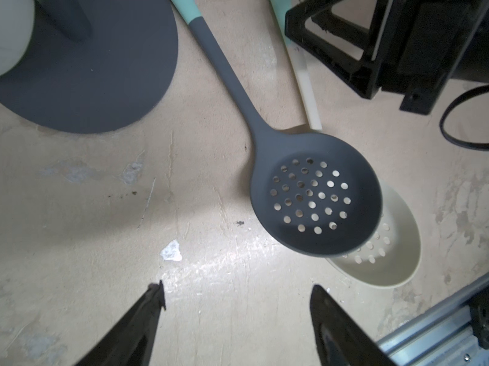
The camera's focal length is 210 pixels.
<question>Please check if the fingers are aligned to the handle located at [259, 126] within 30 millimeters.
(A) Yes
(B) No</question>
<answer>(B) No</answer>
<question>Tell me the along-axis distance from the gripper's tips to the handle located at [259, 126].
(A) 120 millimeters
(B) 74 millimeters</question>
<answer>(A) 120 millimeters</answer>
